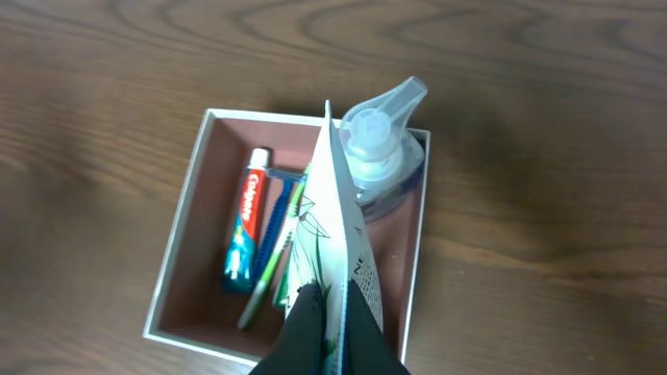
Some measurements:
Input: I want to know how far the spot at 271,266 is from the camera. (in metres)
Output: approximately 0.334 metres
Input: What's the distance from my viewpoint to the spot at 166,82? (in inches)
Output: approximately 16.5 inches
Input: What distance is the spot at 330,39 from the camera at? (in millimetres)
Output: approximately 401 millimetres
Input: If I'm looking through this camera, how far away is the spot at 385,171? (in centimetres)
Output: approximately 21.9 centimetres
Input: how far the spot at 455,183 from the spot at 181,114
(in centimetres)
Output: approximately 32.2 centimetres
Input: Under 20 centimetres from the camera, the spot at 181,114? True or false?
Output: false
